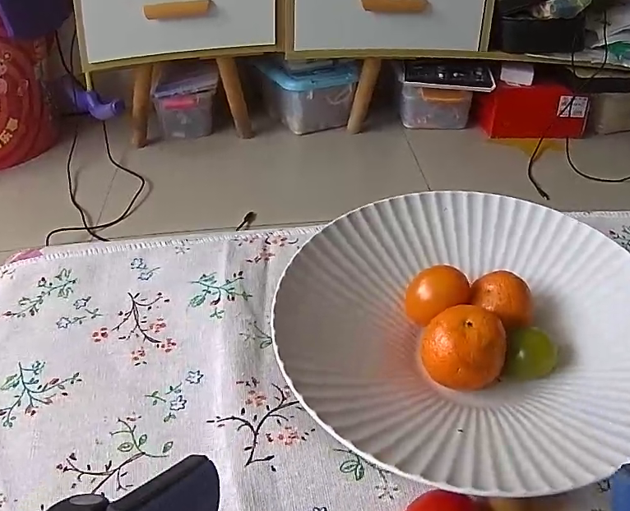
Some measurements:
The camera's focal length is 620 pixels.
<question>between the white plate at <352, 403> and the tabletop at <105, 354> which is further from camera
(A) the tabletop
(B) the white plate</question>
<answer>(A) the tabletop</answer>
<question>Of the two, pixel <527, 225> and pixel <336, 55>, which is closest to the camera?
(A) pixel <336, 55>
(B) pixel <527, 225></question>
<answer>(B) pixel <527, 225></answer>
<question>Tell me: pixel <234, 111> or pixel <318, 468>, which is nearer the camera?
(A) pixel <234, 111>
(B) pixel <318, 468></question>
<answer>(B) pixel <318, 468></answer>
